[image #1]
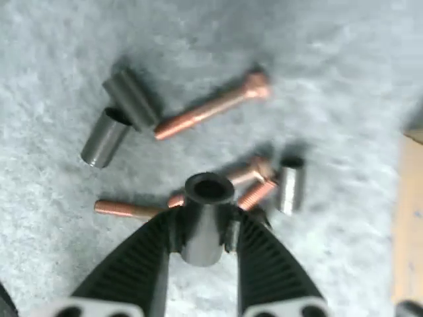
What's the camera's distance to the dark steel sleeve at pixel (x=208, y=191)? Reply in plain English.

From where the picture was taken, the dark steel sleeve at pixel (x=208, y=191) is about 11.4 cm away.

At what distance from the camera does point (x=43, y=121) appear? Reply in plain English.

The image puts point (x=43, y=121) at a depth of 18.4 cm.

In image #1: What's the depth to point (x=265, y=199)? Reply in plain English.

The distance from the camera to point (x=265, y=199) is 20.5 cm.

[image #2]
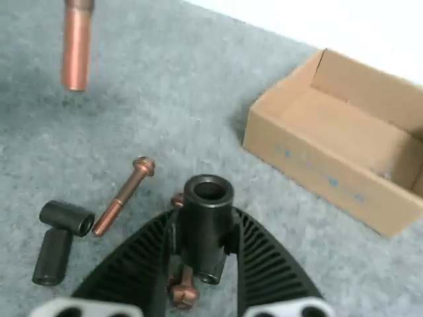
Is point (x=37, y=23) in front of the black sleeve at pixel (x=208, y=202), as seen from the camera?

no

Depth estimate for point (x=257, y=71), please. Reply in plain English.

From where the picture was taken, point (x=257, y=71) is about 39.2 cm away.

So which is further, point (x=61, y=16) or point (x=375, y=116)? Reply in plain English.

Of point (x=61, y=16) and point (x=375, y=116), the more remote from the camera is point (x=61, y=16).

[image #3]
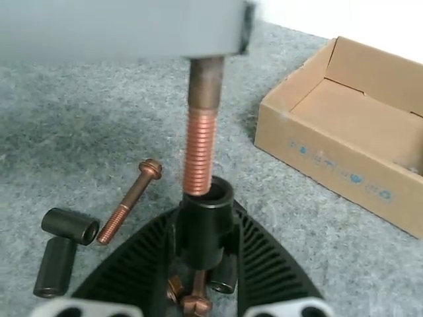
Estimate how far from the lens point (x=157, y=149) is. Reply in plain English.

By my estimate, point (x=157, y=149) is 27.5 cm from the camera.

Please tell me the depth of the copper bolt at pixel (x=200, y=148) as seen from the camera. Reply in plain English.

The copper bolt at pixel (x=200, y=148) appears at a camera distance of 9.6 cm.

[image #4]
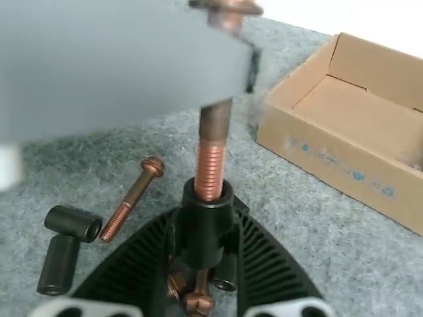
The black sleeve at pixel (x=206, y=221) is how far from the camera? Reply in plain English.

Along the camera's viewing axis, the black sleeve at pixel (x=206, y=221) is 10.6 cm out.

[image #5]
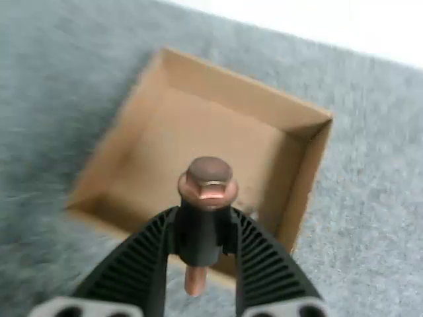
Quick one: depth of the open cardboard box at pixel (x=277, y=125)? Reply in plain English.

Looking through the camera, the open cardboard box at pixel (x=277, y=125) is about 28.9 cm away.

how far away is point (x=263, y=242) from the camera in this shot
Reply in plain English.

The range from the camera to point (x=263, y=242) is 10.4 cm.

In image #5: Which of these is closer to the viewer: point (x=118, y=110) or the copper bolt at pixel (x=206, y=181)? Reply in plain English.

Of point (x=118, y=110) and the copper bolt at pixel (x=206, y=181), the lower depth value goes to the copper bolt at pixel (x=206, y=181).

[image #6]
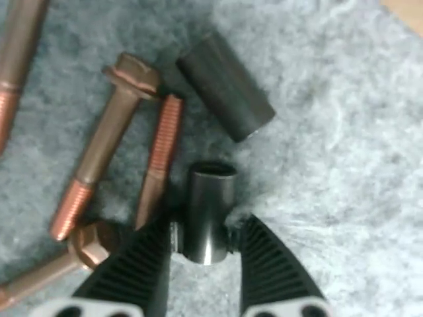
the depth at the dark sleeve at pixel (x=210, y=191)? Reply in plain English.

Relative to the camera, the dark sleeve at pixel (x=210, y=191) sits at a depth of 10.2 cm.

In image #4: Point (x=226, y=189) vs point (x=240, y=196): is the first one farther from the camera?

no

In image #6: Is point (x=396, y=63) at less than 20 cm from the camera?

yes

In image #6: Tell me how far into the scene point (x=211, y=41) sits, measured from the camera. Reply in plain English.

The distance from the camera to point (x=211, y=41) is 9.9 cm.

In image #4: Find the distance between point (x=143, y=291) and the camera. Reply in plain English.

The range from the camera to point (x=143, y=291) is 8.0 cm.

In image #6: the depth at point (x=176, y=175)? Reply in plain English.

The camera is separated from point (x=176, y=175) by 12.0 cm.

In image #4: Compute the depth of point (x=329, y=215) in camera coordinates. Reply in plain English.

From where the picture was taken, point (x=329, y=215) is about 23.1 cm away.

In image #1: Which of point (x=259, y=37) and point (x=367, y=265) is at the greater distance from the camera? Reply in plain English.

Comparing point (x=367, y=265) and point (x=259, y=37), the more distant object is point (x=367, y=265).

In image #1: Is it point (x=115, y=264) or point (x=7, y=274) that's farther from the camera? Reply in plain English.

Of point (x=115, y=264) and point (x=7, y=274), the more distant from the viewpoint is point (x=7, y=274).

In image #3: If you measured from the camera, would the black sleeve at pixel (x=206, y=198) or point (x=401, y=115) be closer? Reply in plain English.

The black sleeve at pixel (x=206, y=198) and point (x=401, y=115) differ in depth, and the closer of them is the black sleeve at pixel (x=206, y=198).

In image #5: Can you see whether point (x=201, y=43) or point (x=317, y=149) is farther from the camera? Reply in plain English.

Measured from the camera, the farther of point (x=201, y=43) and point (x=317, y=149) is point (x=201, y=43).

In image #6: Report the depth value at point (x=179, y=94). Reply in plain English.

The distance between the camera and point (x=179, y=94) comes out to 11.2 cm.

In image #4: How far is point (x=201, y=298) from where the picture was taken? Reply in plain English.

Point (x=201, y=298) sits 17.9 cm from the camera.

